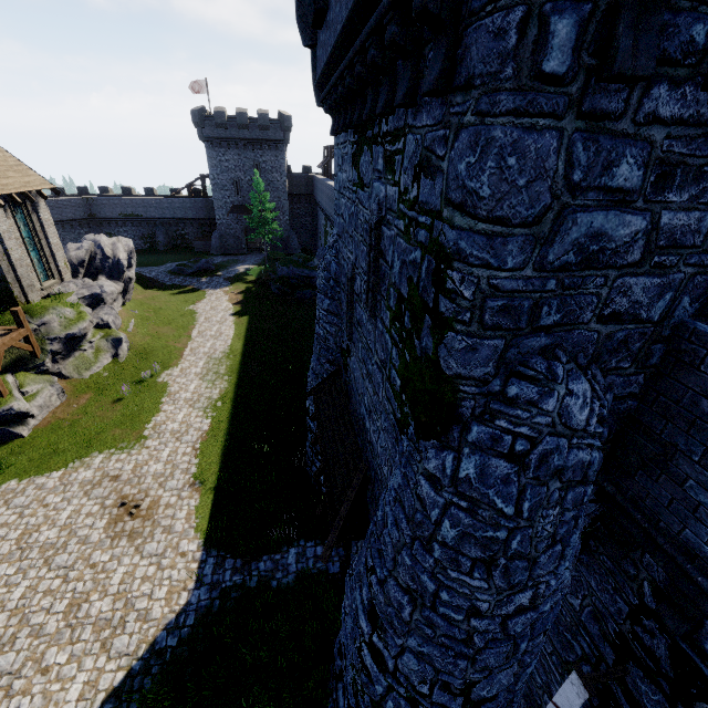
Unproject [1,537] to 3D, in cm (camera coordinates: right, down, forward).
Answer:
(-1242, 645, 1248)

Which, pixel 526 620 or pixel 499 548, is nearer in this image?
pixel 499 548

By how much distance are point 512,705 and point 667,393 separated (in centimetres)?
619

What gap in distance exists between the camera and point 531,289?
11.6ft

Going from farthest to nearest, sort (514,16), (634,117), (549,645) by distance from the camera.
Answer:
(549,645)
(634,117)
(514,16)

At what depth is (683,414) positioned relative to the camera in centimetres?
412

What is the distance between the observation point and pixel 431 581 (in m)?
4.86

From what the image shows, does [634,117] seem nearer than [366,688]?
Yes

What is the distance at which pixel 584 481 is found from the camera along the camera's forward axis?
4520 millimetres

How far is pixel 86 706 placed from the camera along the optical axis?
888 centimetres

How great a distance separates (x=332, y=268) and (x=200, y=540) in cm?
1072

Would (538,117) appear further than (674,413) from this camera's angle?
No

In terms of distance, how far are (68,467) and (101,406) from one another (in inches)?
174

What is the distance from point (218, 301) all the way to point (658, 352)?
34.2 m

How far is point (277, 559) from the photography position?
12.5 m

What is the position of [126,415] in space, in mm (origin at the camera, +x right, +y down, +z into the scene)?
(-11830, 3195, 18422)

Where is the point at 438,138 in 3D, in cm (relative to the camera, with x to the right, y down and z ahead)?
(89, -226, 371)

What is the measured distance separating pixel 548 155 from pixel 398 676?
7.58 meters

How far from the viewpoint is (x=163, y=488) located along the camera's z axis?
47.6ft

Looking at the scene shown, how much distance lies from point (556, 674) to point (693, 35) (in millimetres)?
10148

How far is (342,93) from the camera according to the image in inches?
289

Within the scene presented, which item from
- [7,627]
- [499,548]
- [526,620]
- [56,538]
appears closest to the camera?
[499,548]

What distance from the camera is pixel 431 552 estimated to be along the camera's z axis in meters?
4.71
